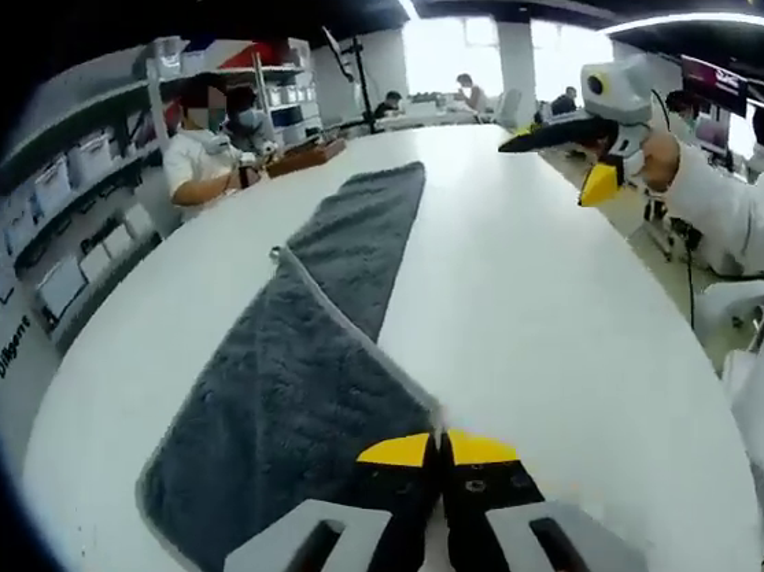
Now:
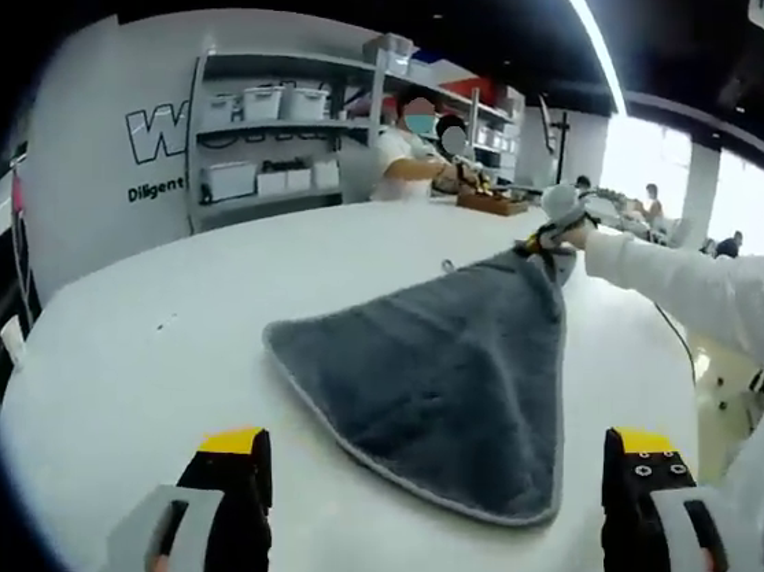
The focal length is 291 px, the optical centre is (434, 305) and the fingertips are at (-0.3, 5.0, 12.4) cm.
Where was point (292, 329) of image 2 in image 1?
[155, 472]
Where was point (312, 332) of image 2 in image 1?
[172, 459]
